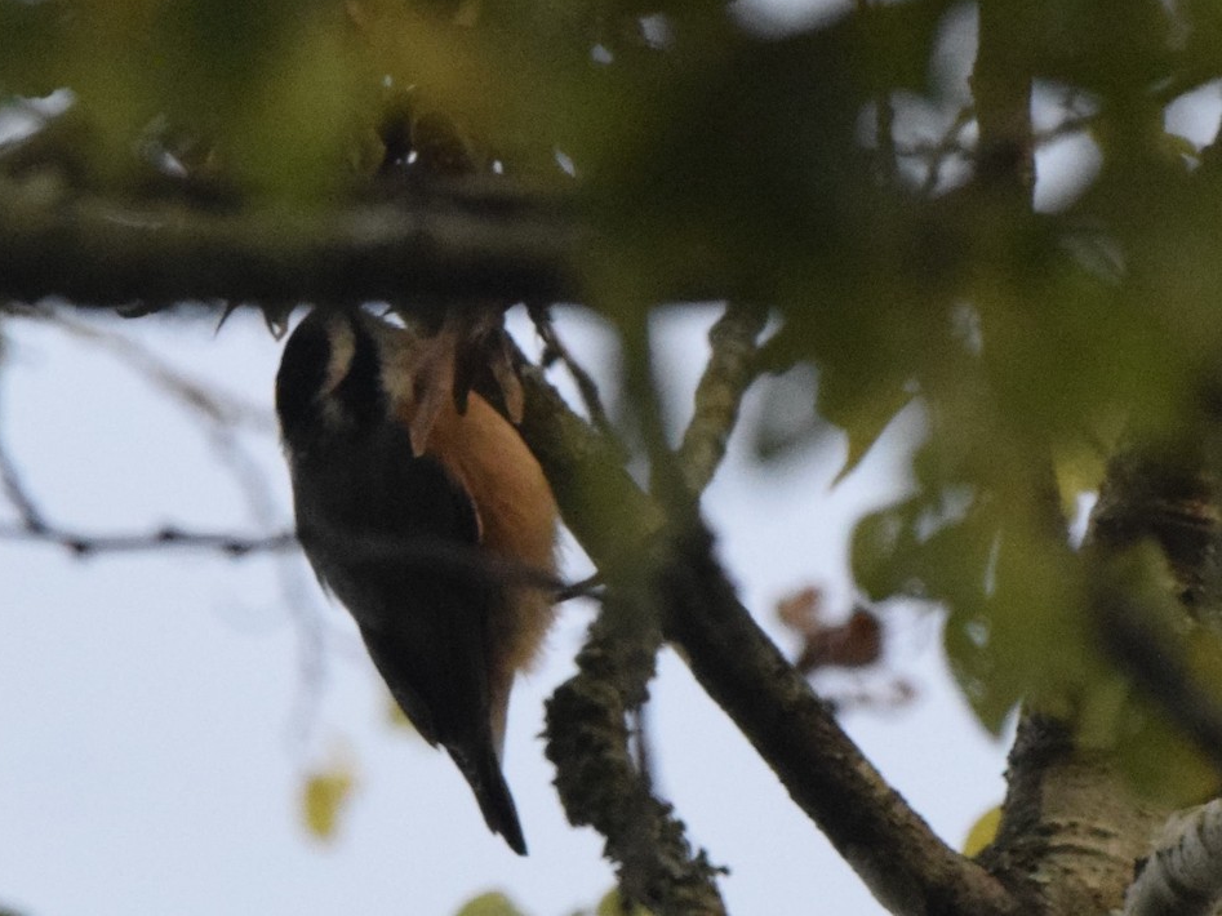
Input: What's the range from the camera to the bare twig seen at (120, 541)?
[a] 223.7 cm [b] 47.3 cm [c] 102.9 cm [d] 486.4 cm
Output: [b]
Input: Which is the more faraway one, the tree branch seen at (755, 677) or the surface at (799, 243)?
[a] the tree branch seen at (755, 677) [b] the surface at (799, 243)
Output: [a]
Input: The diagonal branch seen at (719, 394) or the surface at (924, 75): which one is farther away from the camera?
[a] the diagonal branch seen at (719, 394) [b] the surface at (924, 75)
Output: [a]
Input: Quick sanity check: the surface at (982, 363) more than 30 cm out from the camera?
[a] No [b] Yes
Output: [b]
